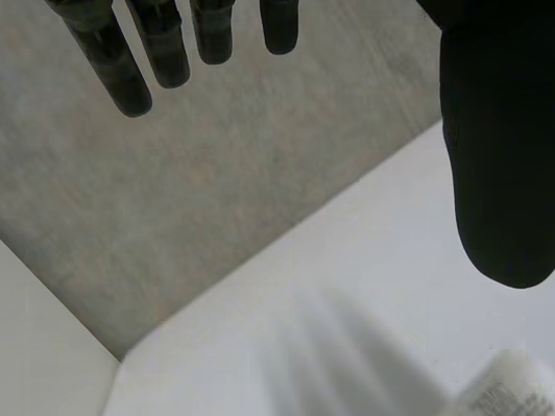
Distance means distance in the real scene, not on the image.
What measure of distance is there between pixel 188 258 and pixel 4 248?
9.23 inches

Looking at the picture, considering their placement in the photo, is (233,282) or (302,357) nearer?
(302,357)

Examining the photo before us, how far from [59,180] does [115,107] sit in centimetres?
12.3

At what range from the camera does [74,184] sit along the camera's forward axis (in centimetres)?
55.9

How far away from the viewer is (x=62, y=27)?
517mm

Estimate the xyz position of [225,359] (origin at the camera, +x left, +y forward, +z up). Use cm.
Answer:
(5.3, 42.8, -15.7)

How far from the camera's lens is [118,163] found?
56.4 cm

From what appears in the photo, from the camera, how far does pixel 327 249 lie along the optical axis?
50.1 cm

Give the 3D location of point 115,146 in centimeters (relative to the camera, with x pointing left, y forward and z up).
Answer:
(21.9, 55.9, 8.3)

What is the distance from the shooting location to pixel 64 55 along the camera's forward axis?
52.6 cm

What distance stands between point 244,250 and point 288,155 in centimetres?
15.6

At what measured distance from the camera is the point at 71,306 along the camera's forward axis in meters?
0.589

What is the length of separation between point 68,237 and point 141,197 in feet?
0.367

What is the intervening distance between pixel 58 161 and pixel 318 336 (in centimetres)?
41.3

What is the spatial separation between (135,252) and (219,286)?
0.129 metres

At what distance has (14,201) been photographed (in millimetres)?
550

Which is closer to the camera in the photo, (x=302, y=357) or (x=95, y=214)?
(x=302, y=357)

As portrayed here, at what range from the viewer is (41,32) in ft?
1.692

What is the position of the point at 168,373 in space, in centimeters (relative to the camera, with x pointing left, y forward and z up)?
(12.4, 47.4, -19.0)

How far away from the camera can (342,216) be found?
554 mm

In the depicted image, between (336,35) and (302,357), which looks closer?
(302,357)
